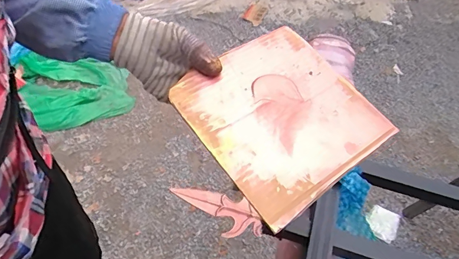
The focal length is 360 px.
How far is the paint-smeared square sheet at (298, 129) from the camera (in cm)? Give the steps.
Endpoints: (223, 53), (333, 184)
Actual span: about 17.2 cm
Apparent span = sqrt((333 - 223)^2 + (184 - 53)^2) = 171 px
Depth = focal length * actual span / apparent span = 360 * 17.2 / 171 = 36.2 cm
